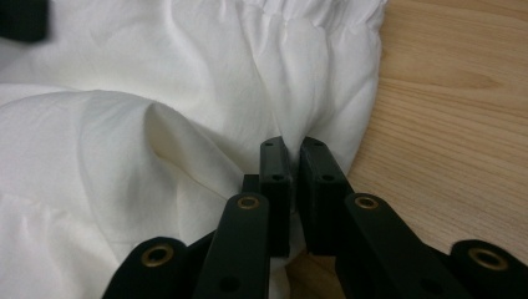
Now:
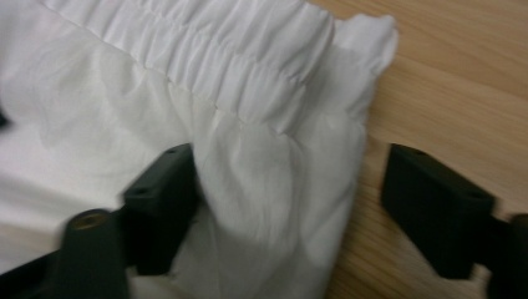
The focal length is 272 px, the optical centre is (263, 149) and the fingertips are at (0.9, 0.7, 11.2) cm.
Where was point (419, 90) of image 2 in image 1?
[417, 17]
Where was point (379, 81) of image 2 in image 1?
[386, 8]
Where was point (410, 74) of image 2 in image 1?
[410, 9]
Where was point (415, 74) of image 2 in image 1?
[413, 8]
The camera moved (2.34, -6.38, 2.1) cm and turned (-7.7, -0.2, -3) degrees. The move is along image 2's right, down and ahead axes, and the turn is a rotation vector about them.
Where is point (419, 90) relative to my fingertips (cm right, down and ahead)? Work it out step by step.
In image 1: (417, 17)
Lens distortion: small
With the camera's turn undone = (417, 17) rotated by (7.7, 0.2, 3) degrees = (439, -23)
Shift in y = -23 - 90 = -113 px
Pixels from centre = -23 - 149 = -172 px
Depth = (focal length × move down - pixels from centre × move ahead) / shift = (272 × (-6.38) - (-172) × 2.1) / (-113) = (-1735.36 - (-361.2)) / (-113) = -1374.16 / (-113) = 12.2 cm
Right of the camera = (x - centre x) × depth / focal length = (419 - 263) × 12.2 / 272 = 7.0 cm
Down from the camera = (y - centre y) × depth / focal length = (90 - 149) × 12.2 / 272 = -2.6 cm
From the fingertips = (right, down, depth) - fingertips = (7.0, -2.6, 12.2) - (0.9, 0.7, 11.2) = (6.1, -3.3, 1.0) cm
Between the fingers? no
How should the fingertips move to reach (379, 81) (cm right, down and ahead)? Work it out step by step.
In image 1: (386, 8)
Lens distortion: small
With the camera's turn undone = (386, 8) rotated by (7.7, 0.2, 3) degrees = (406, -35)
Shift in y = -35 - 81 = -116 px
Pixels from centre = -35 - 149 = -184 px
Depth = (focal length × move down - pixels from centre × move ahead) / shift = (272 × (-6.38) - (-184) × 2.1) / (-116) = (-1735.36 - (-386.4)) / (-116) = -1348.96 / (-116) = 11.6 cm
Right of the camera = (x - centre x) × depth / focal length = (379 - 263) × 11.6 / 272 = 4.9 cm
Down from the camera = (y - centre y) × depth / focal length = (81 - 149) × 11.6 / 272 = -2.9 cm
From the fingertips = (right, down, depth) - fingertips = (4.9, -2.9, 11.6) - (0.9, 0.7, 11.2) = (4.0, -3.6, 0.4) cm
Between the fingers? no
